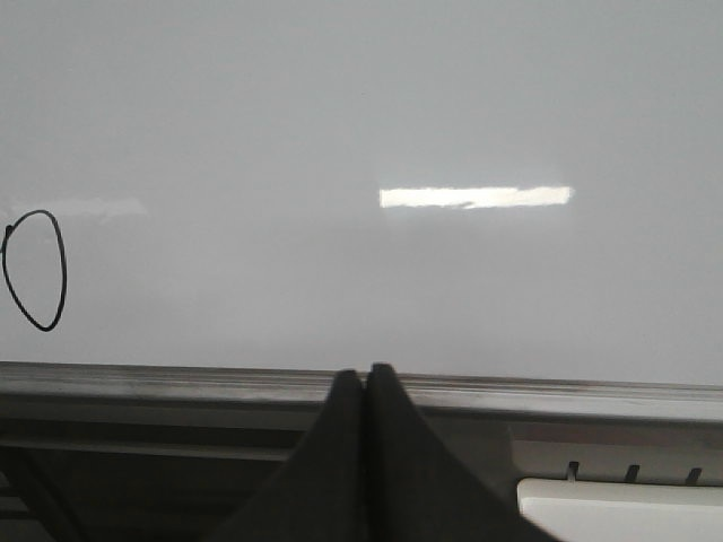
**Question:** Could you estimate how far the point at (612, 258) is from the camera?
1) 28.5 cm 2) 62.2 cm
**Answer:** 1) 28.5 cm

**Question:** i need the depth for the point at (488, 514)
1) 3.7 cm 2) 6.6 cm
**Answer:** 2) 6.6 cm

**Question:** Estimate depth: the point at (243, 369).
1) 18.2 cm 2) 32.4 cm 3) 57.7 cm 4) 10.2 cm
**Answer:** 2) 32.4 cm

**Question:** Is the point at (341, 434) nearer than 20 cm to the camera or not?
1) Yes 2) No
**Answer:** 1) Yes

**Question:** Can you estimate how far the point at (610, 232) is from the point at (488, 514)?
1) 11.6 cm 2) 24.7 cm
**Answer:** 2) 24.7 cm

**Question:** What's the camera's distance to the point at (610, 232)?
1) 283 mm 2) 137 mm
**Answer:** 1) 283 mm

